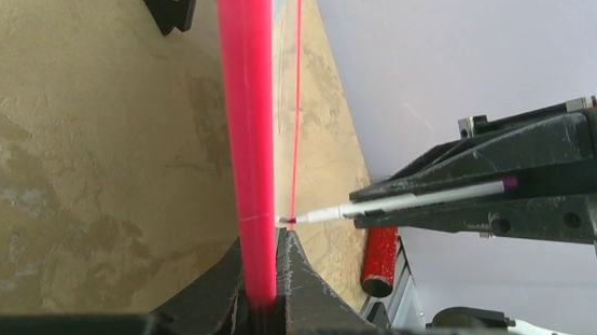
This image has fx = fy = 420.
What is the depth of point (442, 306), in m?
0.73
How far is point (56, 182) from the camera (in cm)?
20.3
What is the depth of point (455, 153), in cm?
26.0
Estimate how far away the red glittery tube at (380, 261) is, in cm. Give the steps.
Physical size ≈ 4.1 cm
Endpoints: (364, 260), (395, 263)
Size in the image = sqrt((395 - 364)^2 + (263 - 260)^2) = 31 px
Distance = focal length * physical size / size in the image = 420 * 4.1 / 31 = 55.5 cm
